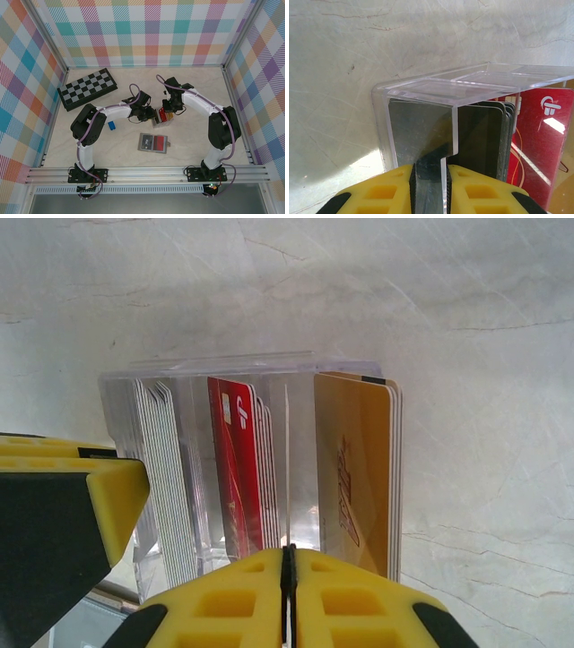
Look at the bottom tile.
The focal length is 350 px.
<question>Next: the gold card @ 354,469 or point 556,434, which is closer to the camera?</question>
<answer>gold card @ 354,469</answer>
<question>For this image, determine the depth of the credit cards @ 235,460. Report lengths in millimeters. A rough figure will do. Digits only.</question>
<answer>127</answer>
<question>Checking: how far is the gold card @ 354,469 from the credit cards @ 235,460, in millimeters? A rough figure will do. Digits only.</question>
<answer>44</answer>
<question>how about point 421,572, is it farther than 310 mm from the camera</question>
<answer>No.</answer>
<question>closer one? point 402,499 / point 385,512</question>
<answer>point 385,512</answer>
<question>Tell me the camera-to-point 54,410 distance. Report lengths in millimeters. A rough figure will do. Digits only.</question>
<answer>189</answer>
